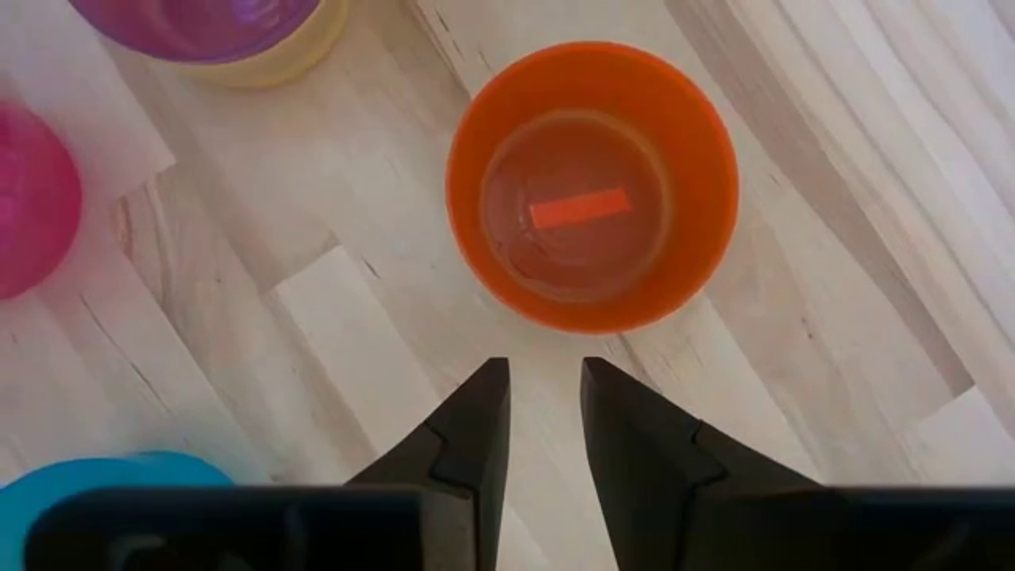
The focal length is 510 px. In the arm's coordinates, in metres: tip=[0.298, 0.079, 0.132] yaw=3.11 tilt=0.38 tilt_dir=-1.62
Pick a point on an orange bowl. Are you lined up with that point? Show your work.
Orange bowl: at (541, 173)
Where the gripper would land: (523, 333)
Error right in the picture ~ 0.009 m
Error up in the picture ~ 0.078 m
Picture right, in the arm's axes = (cos(yaw), sin(yaw)) = (cos(3.11), sin(3.11)) = (-1.000, 0.032)
Picture up, in the arm's axes = (-sin(yaw), cos(yaw)) = (-0.032, -1.000)
Move = error right * picture right + error up * picture up = 0.009 * (-1.000, 0.032) + 0.078 * (-0.032, -1.000) = (-0.011, -0.078) m
Target = tip + move = (0.298, 0.079) + (-0.011, -0.078) = (0.287, 0.001) m
Length of the move = sqrt((-0.011)**2 + (-0.078)**2) = 0.079 m
Lined up (within 0.02 m)? 0.079 >= 0.02, so no
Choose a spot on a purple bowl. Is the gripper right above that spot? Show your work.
Purple bowl: at (241, 38)
Where the gripper would land: (523, 333)
Error right in the picture ~ -0.139 m
Error up in the picture ~ 0.143 m
Picture right, in the arm's axes = (cos(yaw), sin(yaw)) = (cos(3.11), sin(3.11)) = (-1.000, 0.032)
Picture up, in the arm's axes = (-sin(yaw), cos(yaw)) = (-0.032, -1.000)
Move = error right * picture right + error up * picture up = -0.139 * (-1.000, 0.032) + 0.143 * (-0.032, -1.000) = (0.134, -0.147) m
Target = tip + move = (0.298, 0.079) + (0.134, -0.147) = (0.432, -0.068) m
Length of the move = sqrt(0.134**2 + (-0.147)**2) = 0.199 m
Lined up (within 0.02 m)? 0.199 >= 0.02, so no
